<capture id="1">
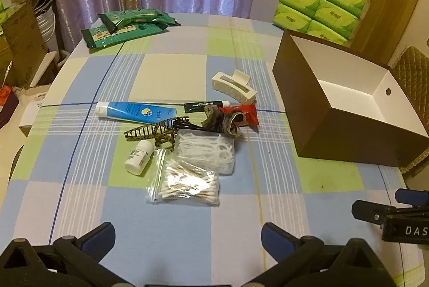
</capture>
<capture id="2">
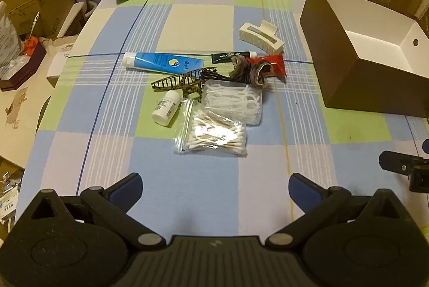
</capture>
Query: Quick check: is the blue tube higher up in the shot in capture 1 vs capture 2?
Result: no
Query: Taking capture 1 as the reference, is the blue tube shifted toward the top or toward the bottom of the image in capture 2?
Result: toward the top
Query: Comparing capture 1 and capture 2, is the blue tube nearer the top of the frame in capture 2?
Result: yes
